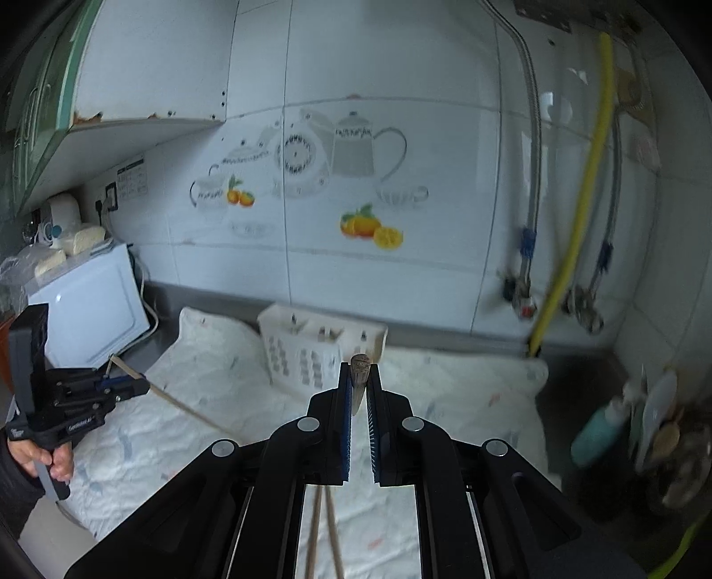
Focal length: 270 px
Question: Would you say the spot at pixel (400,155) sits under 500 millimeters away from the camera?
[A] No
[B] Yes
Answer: B

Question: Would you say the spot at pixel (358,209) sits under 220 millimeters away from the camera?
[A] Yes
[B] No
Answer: B

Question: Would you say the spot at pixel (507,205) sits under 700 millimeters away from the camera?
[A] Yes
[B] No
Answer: A

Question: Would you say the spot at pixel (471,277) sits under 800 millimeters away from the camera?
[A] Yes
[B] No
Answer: A

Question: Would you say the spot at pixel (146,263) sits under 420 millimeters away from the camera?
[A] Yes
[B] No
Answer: B

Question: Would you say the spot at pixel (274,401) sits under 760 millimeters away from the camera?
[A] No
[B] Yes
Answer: B

